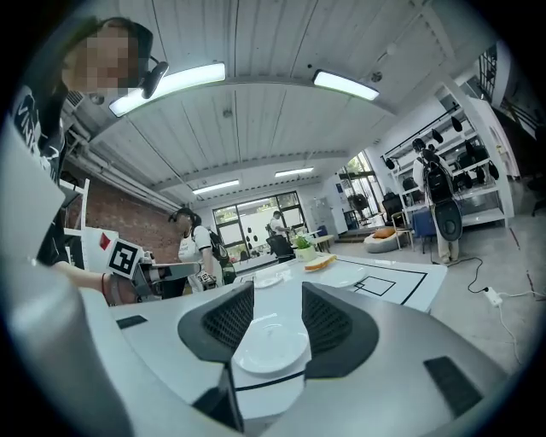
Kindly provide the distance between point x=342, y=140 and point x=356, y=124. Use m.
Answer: It comes to 0.62 m.
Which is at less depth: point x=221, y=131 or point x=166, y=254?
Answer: The nearer one is point x=221, y=131.
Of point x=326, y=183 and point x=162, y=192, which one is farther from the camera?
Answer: Looks like point x=326, y=183.
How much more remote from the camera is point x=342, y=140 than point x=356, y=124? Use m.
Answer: My estimate is 0.61 m.
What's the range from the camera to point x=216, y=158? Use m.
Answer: Approximately 2.46 m.
